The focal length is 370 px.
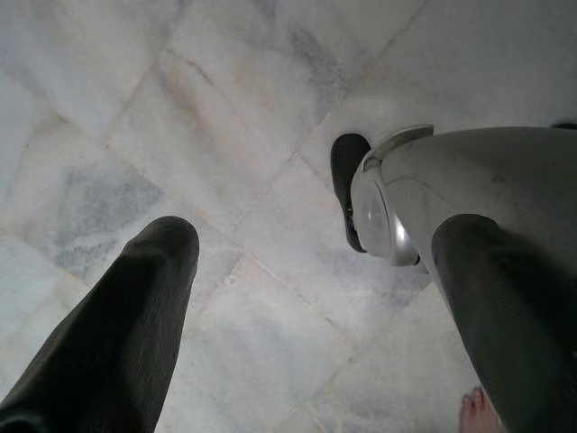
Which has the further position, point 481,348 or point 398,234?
point 398,234

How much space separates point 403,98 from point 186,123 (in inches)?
13.26

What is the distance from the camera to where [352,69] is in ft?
1.791

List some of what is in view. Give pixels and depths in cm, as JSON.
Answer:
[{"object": "pale marble floor", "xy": [224, 135], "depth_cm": 58.1}]

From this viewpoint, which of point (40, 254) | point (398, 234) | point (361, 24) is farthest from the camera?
point (40, 254)

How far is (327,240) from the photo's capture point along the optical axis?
23.69 inches

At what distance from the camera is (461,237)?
89mm

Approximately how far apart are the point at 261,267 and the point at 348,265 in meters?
0.145

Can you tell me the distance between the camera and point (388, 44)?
536 mm

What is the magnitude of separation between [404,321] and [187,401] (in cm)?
42.7

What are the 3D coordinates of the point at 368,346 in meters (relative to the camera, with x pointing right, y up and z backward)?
(0.133, -0.225, -0.633)

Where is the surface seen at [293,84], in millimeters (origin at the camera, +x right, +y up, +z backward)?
(3, 200, -557)

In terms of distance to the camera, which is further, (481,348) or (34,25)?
(34,25)

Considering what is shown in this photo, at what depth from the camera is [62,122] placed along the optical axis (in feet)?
1.978

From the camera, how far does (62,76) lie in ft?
1.929

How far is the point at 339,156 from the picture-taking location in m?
0.555

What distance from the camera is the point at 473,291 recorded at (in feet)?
0.260

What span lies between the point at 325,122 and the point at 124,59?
0.328 meters
